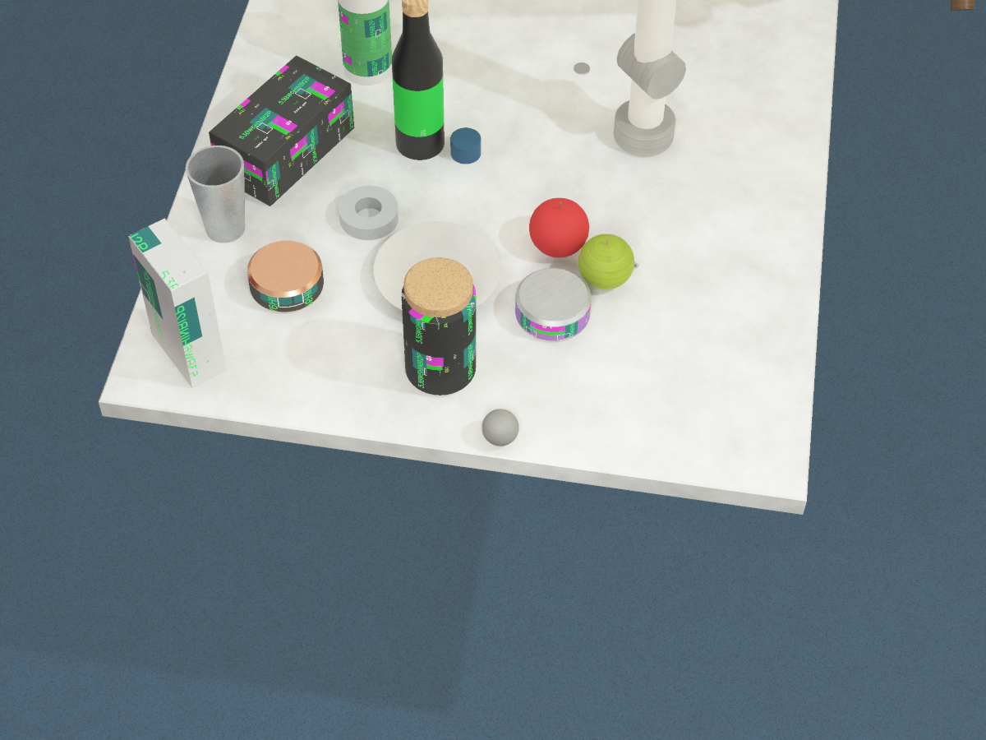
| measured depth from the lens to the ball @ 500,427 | 181 centimetres |
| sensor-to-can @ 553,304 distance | 192 centimetres |
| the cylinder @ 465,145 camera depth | 208 centimetres |
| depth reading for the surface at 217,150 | 197 centimetres |
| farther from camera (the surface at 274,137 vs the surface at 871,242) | the surface at 871,242 |
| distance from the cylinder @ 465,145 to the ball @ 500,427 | 43 centimetres |
